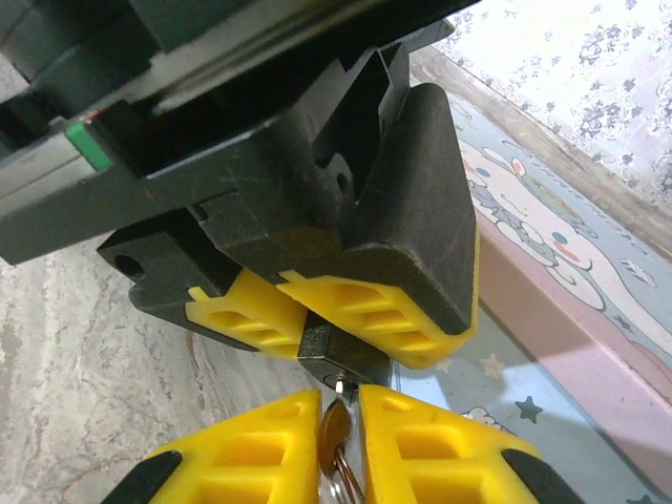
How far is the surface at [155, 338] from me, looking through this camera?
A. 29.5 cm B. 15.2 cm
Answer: B
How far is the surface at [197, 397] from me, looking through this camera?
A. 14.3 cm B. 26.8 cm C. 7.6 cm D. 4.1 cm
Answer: A
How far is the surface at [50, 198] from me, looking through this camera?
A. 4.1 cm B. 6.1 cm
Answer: B
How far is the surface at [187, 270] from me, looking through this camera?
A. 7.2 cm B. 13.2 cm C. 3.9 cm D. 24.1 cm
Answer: A
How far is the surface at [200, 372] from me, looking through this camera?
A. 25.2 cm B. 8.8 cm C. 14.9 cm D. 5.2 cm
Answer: C
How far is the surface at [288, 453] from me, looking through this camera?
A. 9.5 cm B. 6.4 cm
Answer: B
